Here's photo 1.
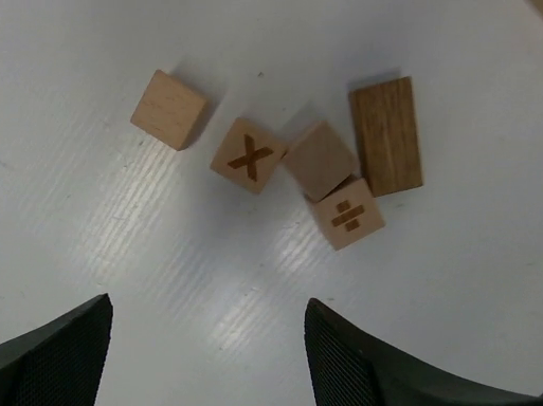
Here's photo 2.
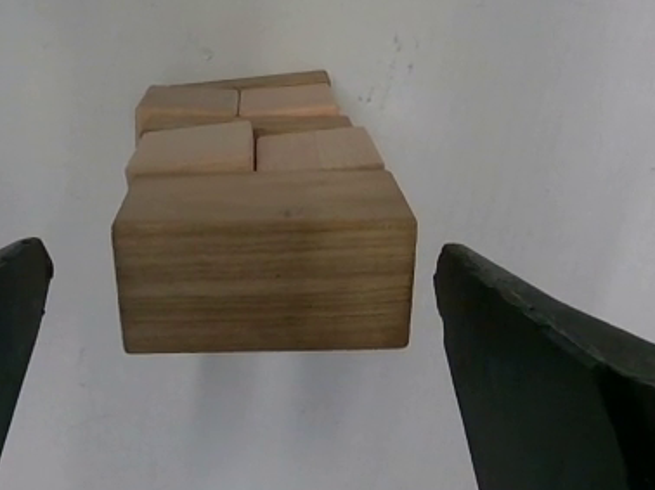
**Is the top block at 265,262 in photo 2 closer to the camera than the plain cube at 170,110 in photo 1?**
Yep.

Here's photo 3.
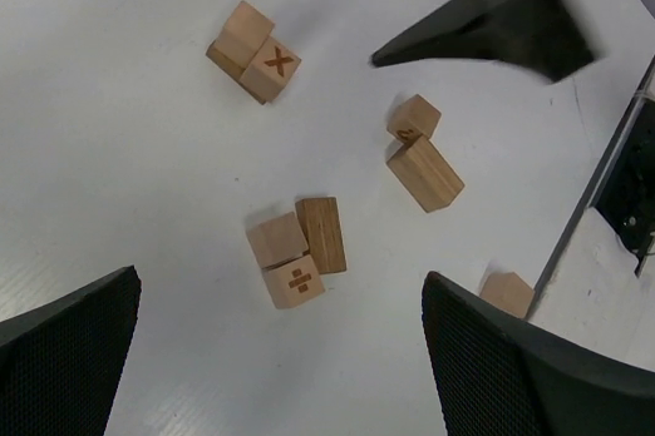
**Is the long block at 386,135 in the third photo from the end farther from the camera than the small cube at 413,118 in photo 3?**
Nope.

